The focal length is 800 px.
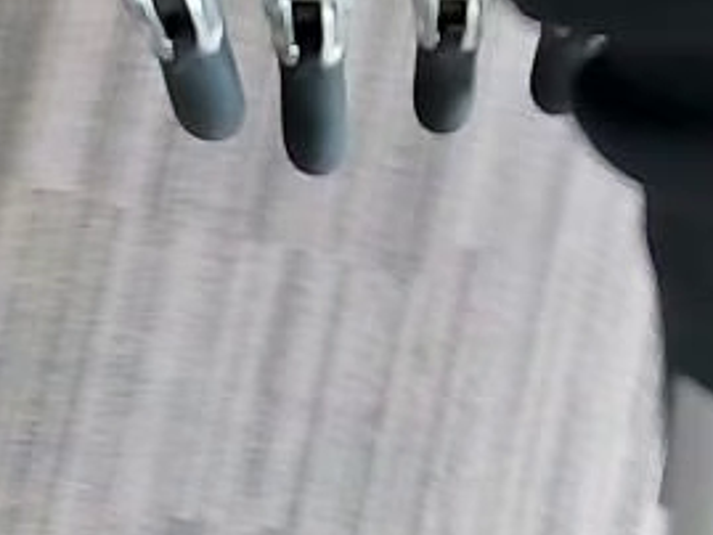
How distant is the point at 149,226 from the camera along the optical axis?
1.957 ft

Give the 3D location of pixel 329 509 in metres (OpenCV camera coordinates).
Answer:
(-0.020, 0.196, 0.654)

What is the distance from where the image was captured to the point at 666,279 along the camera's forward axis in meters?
0.075

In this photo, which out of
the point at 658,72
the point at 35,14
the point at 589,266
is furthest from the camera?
the point at 589,266

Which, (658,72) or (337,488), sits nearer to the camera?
(658,72)

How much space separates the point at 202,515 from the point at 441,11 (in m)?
0.535

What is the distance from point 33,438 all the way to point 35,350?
0.062 meters

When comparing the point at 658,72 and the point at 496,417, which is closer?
the point at 658,72

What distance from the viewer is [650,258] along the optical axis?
77 millimetres

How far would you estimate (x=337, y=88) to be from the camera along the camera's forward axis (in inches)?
7.28

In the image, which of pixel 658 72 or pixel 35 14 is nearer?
pixel 658 72

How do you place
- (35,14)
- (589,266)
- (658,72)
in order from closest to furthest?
(658,72) < (35,14) < (589,266)

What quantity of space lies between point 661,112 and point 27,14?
0.574 metres

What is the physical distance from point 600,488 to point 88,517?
1.473 feet

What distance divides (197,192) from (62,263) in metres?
0.107

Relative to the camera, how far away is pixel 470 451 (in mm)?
695

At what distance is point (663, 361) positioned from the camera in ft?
0.272

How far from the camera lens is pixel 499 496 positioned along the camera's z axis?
27.80 inches

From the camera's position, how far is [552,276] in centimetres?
71.7

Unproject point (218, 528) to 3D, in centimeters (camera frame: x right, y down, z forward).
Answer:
(-10.5, 20.0, 62.4)

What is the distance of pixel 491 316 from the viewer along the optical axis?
2.288ft

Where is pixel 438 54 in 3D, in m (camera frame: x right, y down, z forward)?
(0.017, -0.044, 0.168)

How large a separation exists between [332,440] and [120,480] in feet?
0.536
